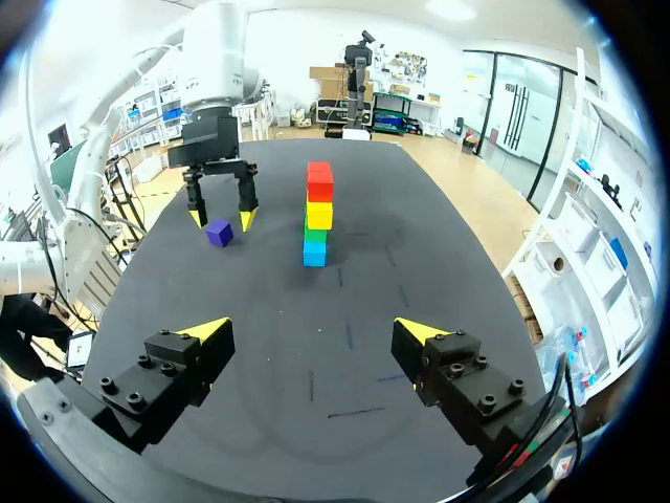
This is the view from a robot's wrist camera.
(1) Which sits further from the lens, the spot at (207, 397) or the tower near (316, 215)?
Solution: The tower near (316, 215).
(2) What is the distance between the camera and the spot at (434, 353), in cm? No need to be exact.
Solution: 6 cm.
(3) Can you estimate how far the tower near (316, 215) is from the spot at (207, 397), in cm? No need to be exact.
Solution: 25 cm.
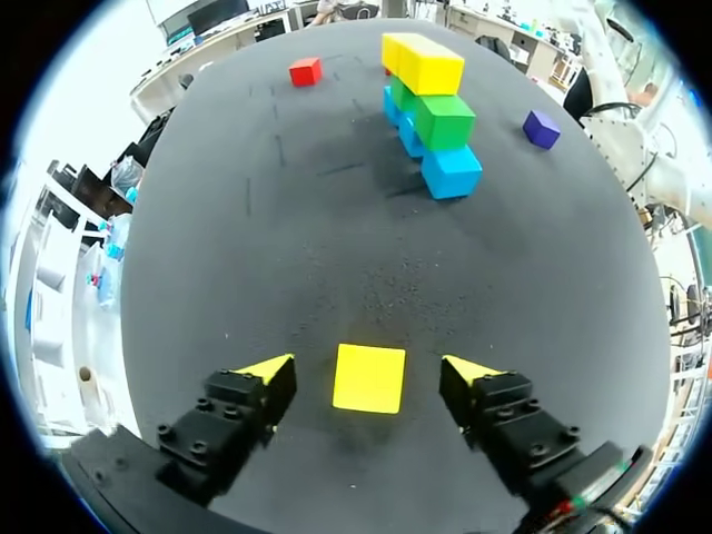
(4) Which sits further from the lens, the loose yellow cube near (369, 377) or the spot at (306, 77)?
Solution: The spot at (306, 77).
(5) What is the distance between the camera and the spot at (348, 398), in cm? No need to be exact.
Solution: 9 cm.
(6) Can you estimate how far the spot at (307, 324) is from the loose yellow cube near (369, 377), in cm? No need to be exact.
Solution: 5 cm.
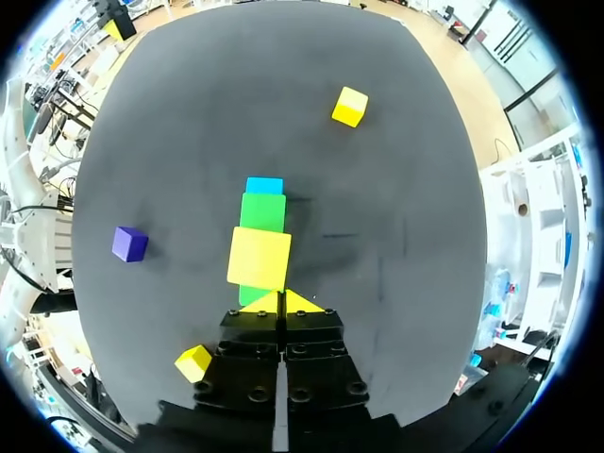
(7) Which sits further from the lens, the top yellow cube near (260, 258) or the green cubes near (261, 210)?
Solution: The green cubes.
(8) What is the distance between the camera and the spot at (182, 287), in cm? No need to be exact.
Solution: 18 cm.
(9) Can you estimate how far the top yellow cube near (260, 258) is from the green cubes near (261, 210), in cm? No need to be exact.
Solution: 4 cm.
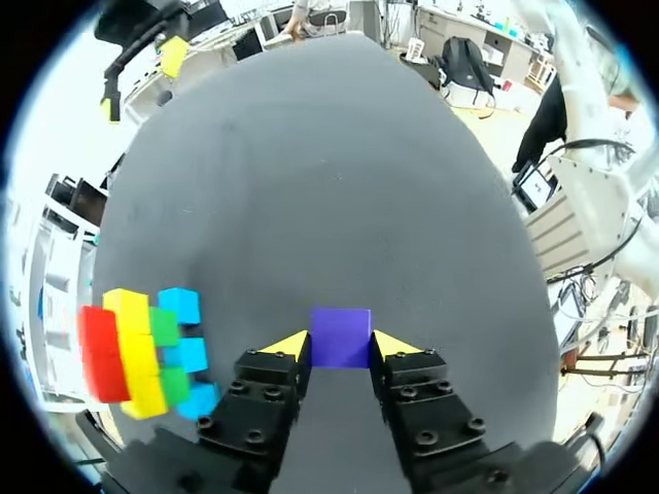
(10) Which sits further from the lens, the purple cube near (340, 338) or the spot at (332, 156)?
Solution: The spot at (332, 156).
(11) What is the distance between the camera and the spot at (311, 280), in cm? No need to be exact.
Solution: 17 cm.
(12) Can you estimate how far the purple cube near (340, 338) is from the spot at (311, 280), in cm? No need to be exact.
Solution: 7 cm.
